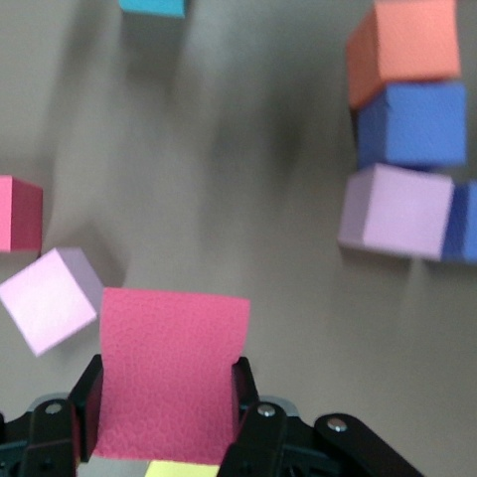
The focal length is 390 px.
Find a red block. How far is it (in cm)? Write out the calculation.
Pixel: (170, 378)
Edge pixels: (167, 459), (176, 292)
Apparent size = √((176 − 167)² + (459 − 292)²) = 167 px
Real size ≈ 6.0 cm
Depth = focal length × real size / apparent size = 390 × 6.0 / 167 = 14.0 cm
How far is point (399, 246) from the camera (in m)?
0.291
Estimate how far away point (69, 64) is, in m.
0.364
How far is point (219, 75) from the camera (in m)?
0.358
